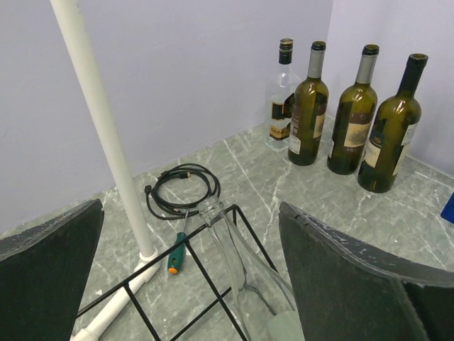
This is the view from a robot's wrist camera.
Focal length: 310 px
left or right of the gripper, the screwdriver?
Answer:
Left.
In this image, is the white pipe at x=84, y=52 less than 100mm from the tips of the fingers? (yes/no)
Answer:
No.
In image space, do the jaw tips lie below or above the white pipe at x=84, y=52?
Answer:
Below.
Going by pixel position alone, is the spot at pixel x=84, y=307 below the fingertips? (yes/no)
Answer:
Yes.
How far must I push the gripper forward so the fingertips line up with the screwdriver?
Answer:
133mm.
